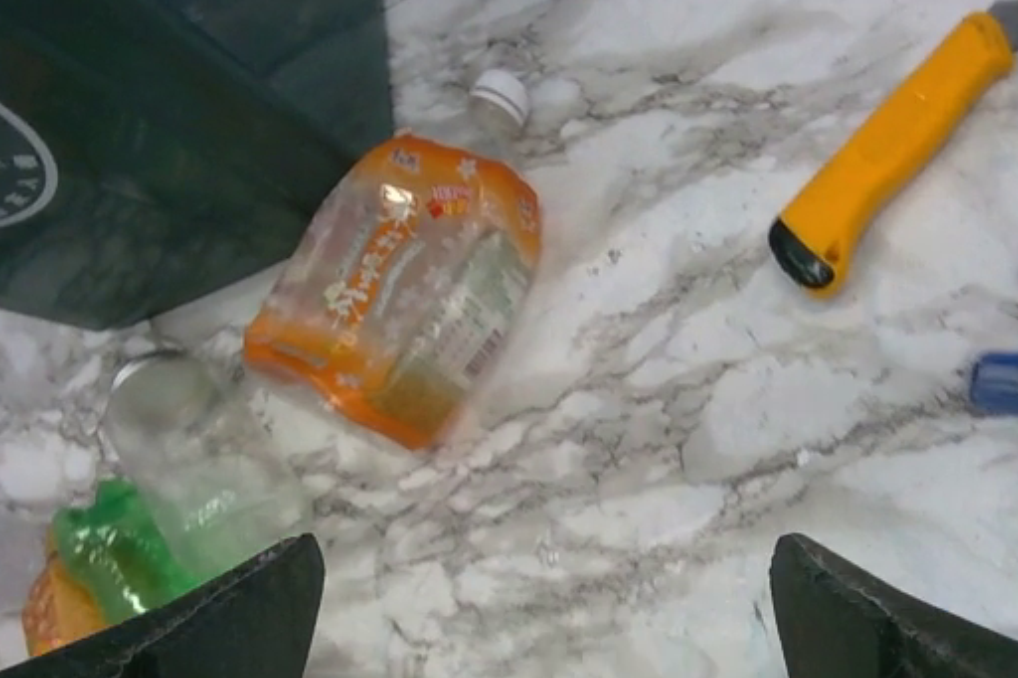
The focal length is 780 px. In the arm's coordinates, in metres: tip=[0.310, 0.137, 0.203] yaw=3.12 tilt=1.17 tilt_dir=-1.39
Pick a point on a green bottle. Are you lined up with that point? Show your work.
Green bottle: at (110, 543)
Where the gripper would land if lowered vertically: (764, 606)
Gap right in the image ≈ -0.328 m
Gap up in the image ≈ 0.041 m
Image right, in the arm's axes = (cos(yaw), sin(yaw)) = (cos(3.12), sin(3.12)) = (-1.000, 0.022)
Image up, in the arm's axes = (-sin(yaw), cos(yaw)) = (-0.022, -1.000)
Move = gap right · image right + gap up · image up = -0.328 · (-1.000, 0.022) + 0.041 · (-0.022, -1.000) = (0.327, -0.048) m
Goal = tip + move = (0.310, 0.137) + (0.327, -0.048) = (0.637, 0.089) m
Distance to move = √(0.327² + (-0.048)²) = 0.331 m
Lined up (within 0.02 m)? 0.331 ≥ 0.02, so no
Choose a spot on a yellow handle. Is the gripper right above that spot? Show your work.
Yellow handle: at (905, 132)
Where the gripper would land if lowered vertically: (764, 606)
Gap right in the image ≈ 0.075 m
Gap up in the image ≈ 0.179 m
Image right, in the arm's axes = (cos(yaw), sin(yaw)) = (cos(3.12), sin(3.12)) = (-1.000, 0.022)
Image up, in the arm's axes = (-sin(yaw), cos(yaw)) = (-0.022, -1.000)
Move = gap right · image right + gap up · image up = 0.075 · (-1.000, 0.022) + 0.179 · (-0.022, -1.000) = (-0.079, -0.177) m
Goal = tip + move = (0.310, 0.137) + (-0.079, -0.177) = (0.231, -0.040) m
Distance to move = √((-0.079)² + (-0.177)²) = 0.194 m
Lined up (within 0.02 m)? 0.194 ≥ 0.02, so no
